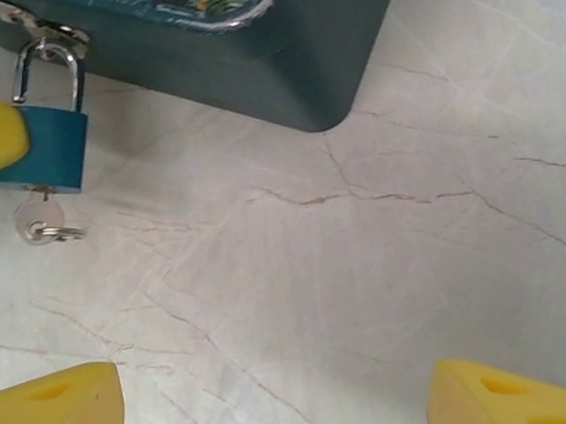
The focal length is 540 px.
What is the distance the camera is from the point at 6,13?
0.473ft

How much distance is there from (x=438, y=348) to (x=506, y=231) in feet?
0.12

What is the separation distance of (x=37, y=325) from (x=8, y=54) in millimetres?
119

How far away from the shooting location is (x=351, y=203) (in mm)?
169

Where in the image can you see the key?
(40, 219)

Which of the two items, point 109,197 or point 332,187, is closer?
point 332,187

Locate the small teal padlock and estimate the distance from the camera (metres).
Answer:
(51, 145), 0.158 metres

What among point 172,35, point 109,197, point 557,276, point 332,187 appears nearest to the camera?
point 172,35

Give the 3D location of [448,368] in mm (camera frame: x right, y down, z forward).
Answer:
(26, 24, 87)

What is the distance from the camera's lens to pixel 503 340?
149 millimetres

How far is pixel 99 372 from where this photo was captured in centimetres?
8.6

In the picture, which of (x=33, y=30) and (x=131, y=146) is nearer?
(x=33, y=30)

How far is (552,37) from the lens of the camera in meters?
0.16

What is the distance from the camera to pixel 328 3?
128mm

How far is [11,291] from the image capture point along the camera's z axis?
206 millimetres

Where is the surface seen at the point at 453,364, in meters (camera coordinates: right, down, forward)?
(0.027, 0.024, 0.088)

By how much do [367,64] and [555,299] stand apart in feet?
0.29

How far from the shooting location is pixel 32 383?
82 mm

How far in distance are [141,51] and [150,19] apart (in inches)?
1.40
